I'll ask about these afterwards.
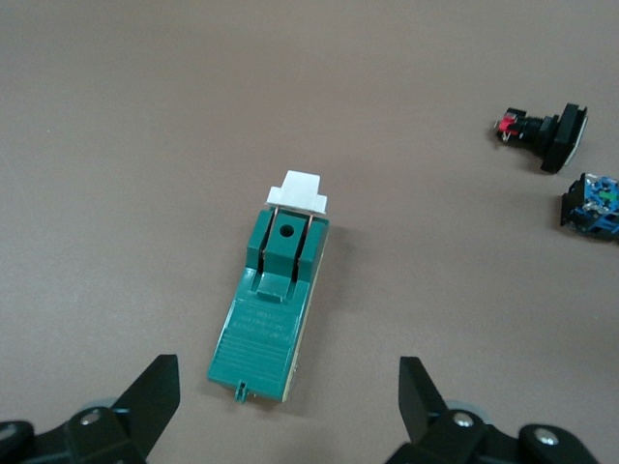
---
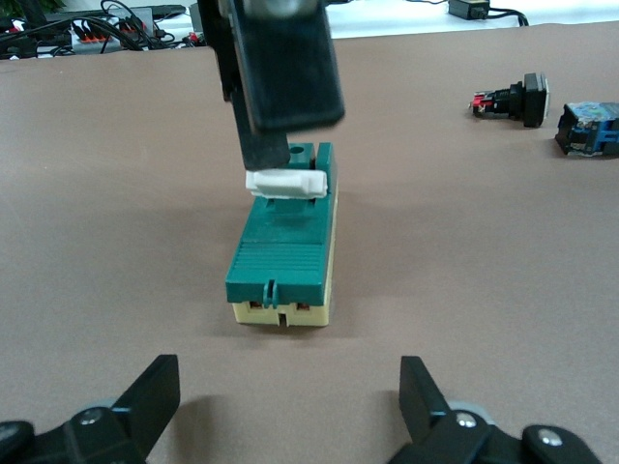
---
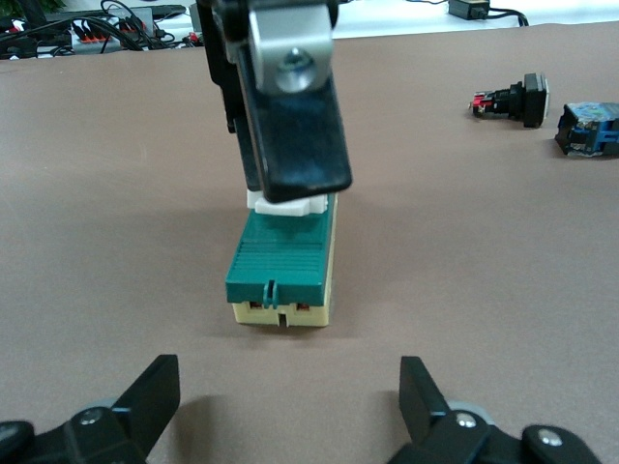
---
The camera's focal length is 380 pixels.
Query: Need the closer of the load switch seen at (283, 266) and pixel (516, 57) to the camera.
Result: load switch seen at (283, 266)
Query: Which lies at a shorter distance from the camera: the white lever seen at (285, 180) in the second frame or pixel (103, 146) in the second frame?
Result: white lever seen at (285, 180) in the second frame
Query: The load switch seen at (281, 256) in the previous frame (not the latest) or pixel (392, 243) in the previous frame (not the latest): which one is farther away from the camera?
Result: pixel (392, 243) in the previous frame (not the latest)
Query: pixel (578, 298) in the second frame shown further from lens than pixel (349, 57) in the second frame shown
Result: no
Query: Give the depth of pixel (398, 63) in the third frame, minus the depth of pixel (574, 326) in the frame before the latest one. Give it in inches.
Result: 13.8
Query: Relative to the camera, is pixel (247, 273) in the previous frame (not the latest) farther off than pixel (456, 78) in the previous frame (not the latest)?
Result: no
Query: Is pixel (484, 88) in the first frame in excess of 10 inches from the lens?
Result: yes
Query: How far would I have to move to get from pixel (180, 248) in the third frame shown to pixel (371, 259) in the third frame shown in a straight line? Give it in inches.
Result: 4.6
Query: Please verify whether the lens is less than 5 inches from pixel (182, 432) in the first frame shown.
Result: no
